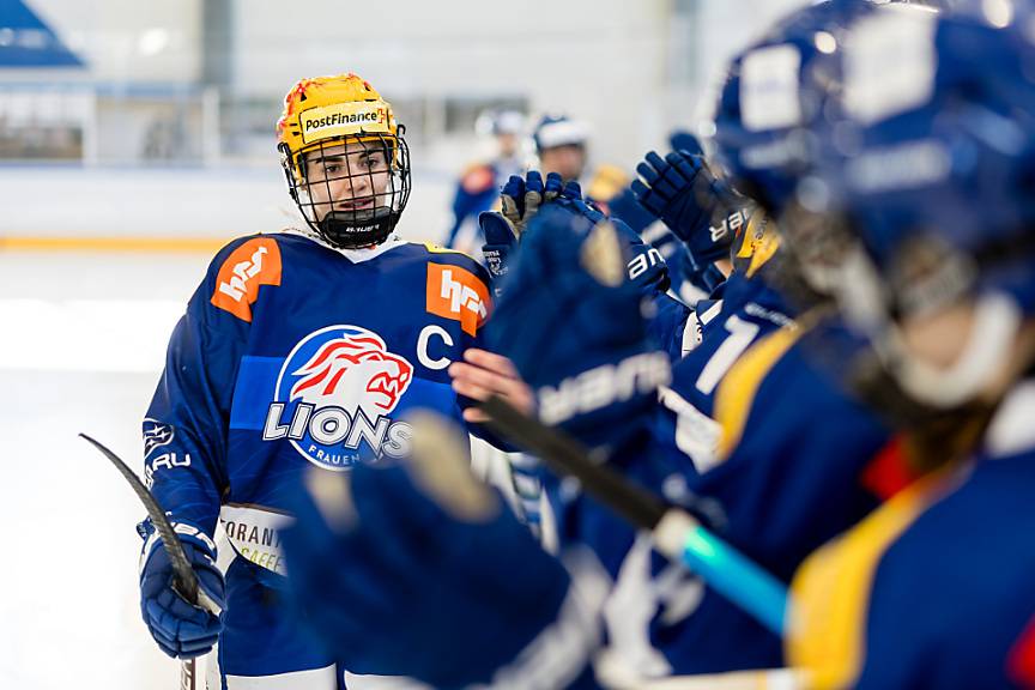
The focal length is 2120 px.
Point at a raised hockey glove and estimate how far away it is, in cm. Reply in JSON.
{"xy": [431, 577], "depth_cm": 200.3}
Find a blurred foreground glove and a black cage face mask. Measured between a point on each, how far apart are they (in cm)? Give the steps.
Blurred foreground glove: pixel (581, 324), depth ≈ 244.1 cm
Black cage face mask: pixel (352, 188), depth ≈ 425.9 cm
Difference in the image plane ≈ 56.8 cm
Depth difference = 425.9 - 244.1 = 181.8 cm
Total distance = sqrt(difference in the image plane^2 + depth difference^2) = sqrt(56.8^2 + 181.8^2) = 190.5 cm
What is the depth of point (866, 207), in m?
1.960
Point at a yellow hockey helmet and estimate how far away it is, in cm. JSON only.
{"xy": [336, 128], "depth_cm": 423.3}
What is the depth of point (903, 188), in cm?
192.4
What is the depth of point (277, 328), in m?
4.170
